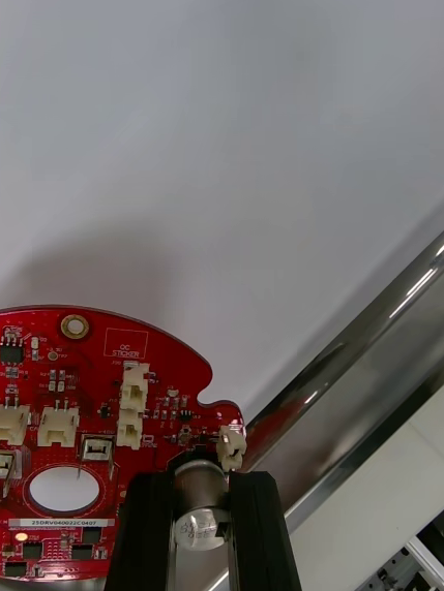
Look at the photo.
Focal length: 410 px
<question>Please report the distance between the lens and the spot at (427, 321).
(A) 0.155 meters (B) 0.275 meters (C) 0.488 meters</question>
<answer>A</answer>
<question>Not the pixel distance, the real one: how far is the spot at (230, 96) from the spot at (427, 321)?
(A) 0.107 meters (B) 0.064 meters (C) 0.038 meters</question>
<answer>A</answer>
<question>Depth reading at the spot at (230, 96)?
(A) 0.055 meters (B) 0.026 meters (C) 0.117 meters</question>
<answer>C</answer>
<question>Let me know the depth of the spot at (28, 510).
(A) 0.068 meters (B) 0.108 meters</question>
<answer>B</answer>
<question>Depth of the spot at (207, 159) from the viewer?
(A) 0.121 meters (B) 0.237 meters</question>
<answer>A</answer>
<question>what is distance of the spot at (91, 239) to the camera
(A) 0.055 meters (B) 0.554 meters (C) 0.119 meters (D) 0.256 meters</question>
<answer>C</answer>
